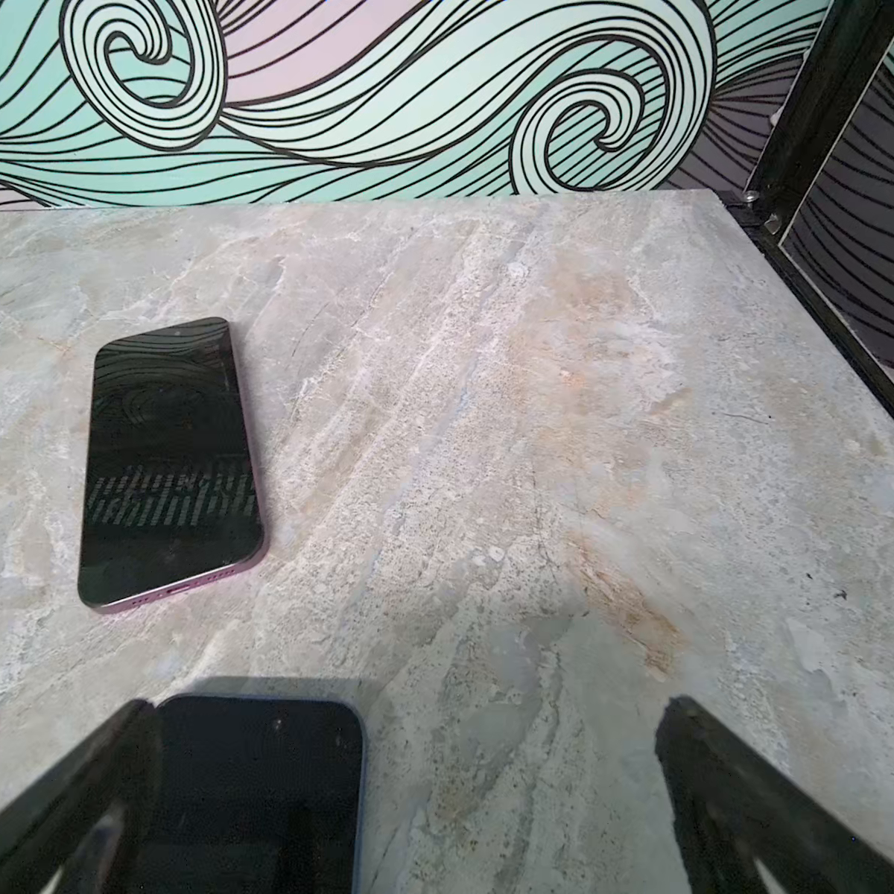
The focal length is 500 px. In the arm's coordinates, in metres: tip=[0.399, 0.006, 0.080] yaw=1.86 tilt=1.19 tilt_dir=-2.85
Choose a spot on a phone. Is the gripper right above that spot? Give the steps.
Phone: at (172, 529)
Spot straight below the gripper: (399, 798)
Offset right in the picture ≈ -0.091 m
Offset up in the picture ≈ 0.084 m
Picture right, in the arm's axes = (cos(yaw), sin(yaw)) = (cos(1.86), sin(1.86)) = (-0.285, 0.958)
Picture up, in the arm's axes = (-sin(yaw), cos(yaw)) = (-0.958, -0.285)
Move = offset right · picture right + offset up · picture up = -0.091 · (-0.285, 0.958) + 0.084 · (-0.958, -0.285) = (-0.055, -0.111) m
Target = tip + move = (0.399, 0.006) + (-0.055, -0.111) = (0.344, -0.105) m
Distance to move = √((-0.055)² + (-0.111)²) = 0.124 m
Lined up (within 0.02 m)? 0.124 ≥ 0.02, so no
